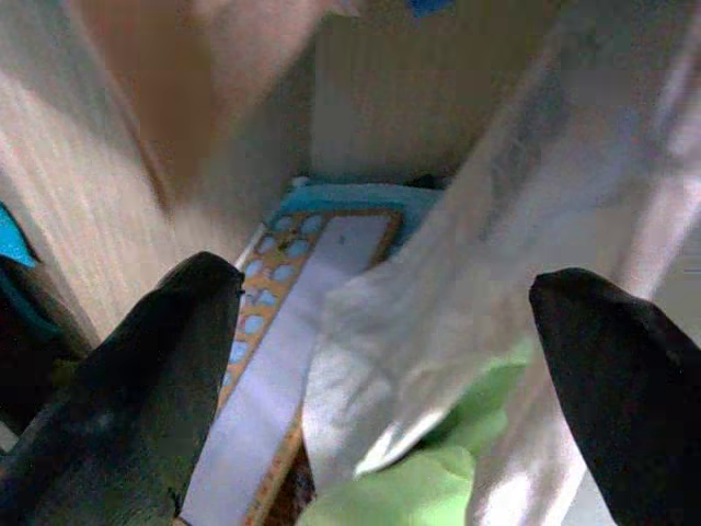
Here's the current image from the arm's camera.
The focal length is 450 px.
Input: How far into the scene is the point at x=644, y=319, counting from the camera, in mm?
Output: 71 millimeters
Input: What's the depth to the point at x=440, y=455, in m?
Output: 0.264 meters
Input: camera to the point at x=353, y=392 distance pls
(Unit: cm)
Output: 37.8 centimeters
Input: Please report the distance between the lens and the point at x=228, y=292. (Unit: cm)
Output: 9.1 centimeters
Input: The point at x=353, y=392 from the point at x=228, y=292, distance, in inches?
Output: 12.1 inches
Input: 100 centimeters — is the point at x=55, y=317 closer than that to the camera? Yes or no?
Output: yes
